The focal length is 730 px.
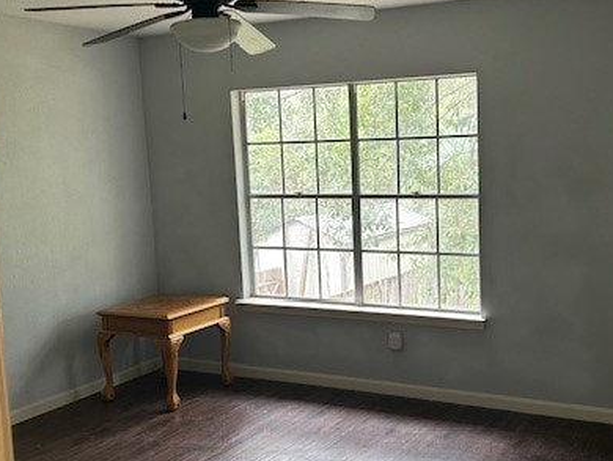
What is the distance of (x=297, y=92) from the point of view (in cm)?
491

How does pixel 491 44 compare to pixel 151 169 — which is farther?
pixel 151 169

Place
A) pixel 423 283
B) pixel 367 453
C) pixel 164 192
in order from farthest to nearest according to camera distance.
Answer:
pixel 164 192, pixel 423 283, pixel 367 453

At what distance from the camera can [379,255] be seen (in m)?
4.71

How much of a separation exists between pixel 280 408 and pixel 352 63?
219 centimetres

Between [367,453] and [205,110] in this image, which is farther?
[205,110]

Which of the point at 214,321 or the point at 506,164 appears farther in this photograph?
the point at 214,321

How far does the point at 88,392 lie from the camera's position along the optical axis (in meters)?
5.09

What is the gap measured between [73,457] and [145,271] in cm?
172

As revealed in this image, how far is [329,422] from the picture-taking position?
4272 millimetres

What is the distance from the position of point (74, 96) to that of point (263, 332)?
1999mm

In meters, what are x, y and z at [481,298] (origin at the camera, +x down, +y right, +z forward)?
(0.40, 1.05, 4.28)

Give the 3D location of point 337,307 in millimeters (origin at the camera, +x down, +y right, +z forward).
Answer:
(509, 206, 4824)

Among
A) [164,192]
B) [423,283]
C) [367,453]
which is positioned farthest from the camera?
[164,192]

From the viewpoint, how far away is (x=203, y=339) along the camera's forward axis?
540 cm

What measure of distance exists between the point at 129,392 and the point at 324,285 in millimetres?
1504

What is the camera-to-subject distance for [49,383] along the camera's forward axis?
487 cm

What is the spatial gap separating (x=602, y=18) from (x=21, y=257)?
3.68 metres

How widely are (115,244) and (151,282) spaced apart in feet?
1.44

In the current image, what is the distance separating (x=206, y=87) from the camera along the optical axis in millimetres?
5151

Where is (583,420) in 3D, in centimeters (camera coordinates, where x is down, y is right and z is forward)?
(108, 157, 400)

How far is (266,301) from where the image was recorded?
5.14m

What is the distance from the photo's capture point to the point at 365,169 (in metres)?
4.68
